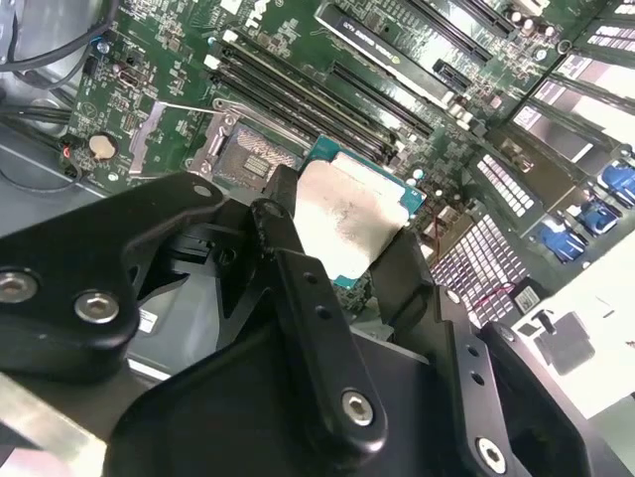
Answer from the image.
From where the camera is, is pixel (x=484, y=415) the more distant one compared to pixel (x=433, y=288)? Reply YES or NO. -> NO
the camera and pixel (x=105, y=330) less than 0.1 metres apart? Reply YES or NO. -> YES
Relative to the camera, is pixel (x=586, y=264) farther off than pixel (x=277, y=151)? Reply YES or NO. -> NO
